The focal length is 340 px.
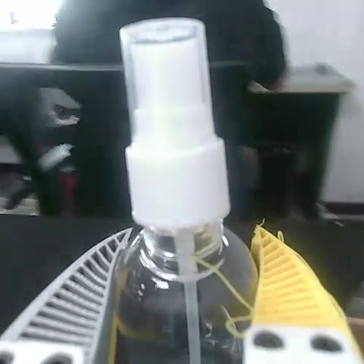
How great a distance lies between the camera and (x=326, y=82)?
1.630m

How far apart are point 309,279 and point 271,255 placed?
0.052ft

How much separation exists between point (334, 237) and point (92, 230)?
0.299 meters

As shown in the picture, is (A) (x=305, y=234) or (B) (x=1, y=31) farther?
(B) (x=1, y=31)

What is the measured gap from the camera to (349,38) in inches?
62.78

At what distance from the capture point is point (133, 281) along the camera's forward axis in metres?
0.100

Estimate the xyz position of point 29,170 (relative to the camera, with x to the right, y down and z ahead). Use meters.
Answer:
(-0.295, -0.023, 0.674)

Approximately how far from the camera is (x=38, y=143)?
0.643m

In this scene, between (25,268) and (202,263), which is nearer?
(202,263)

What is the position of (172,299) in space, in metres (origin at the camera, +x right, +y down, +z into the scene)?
(-0.003, 0.032, 0.095)

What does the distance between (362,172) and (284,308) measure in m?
1.862

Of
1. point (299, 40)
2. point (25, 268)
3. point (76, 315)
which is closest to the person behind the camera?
point (76, 315)

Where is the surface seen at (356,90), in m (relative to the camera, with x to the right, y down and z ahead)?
(0.829, -0.437, 1.633)

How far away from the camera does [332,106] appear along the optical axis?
1645 mm

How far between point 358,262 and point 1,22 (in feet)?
7.032

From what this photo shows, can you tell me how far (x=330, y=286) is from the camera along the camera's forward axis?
0.338 m

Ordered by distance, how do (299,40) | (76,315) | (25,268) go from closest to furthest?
(76,315)
(25,268)
(299,40)

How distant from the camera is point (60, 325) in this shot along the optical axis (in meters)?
0.081

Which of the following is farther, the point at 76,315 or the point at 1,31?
the point at 1,31

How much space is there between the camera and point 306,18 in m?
1.703

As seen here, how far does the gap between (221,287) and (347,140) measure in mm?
1845

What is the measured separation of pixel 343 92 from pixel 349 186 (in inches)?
19.53

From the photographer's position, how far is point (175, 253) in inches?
3.77
